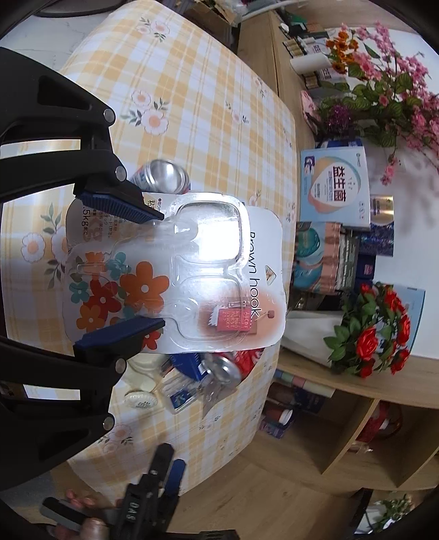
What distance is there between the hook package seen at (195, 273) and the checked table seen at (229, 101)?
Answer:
My estimate is 341 millimetres.
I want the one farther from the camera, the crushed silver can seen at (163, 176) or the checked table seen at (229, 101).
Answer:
The checked table is the farther one.
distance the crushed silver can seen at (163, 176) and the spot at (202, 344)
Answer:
Around 175 millimetres, point to point.
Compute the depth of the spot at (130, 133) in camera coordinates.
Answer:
Looks like 184 millimetres.
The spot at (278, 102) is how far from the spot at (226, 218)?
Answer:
Straight line: 528 millimetres.
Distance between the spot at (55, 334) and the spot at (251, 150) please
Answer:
~419 millimetres
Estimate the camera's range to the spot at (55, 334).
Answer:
I'd estimate 155 millimetres.
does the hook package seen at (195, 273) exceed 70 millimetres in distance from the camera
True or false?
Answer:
True
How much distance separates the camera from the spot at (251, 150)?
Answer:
The spot at (251, 150) sits about 347 millimetres away.
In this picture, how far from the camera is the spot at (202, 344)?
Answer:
It's roughly 132 millimetres from the lens.
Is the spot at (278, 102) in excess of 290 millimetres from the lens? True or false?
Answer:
True
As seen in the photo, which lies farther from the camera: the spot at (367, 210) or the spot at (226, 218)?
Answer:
The more distant is the spot at (367, 210).
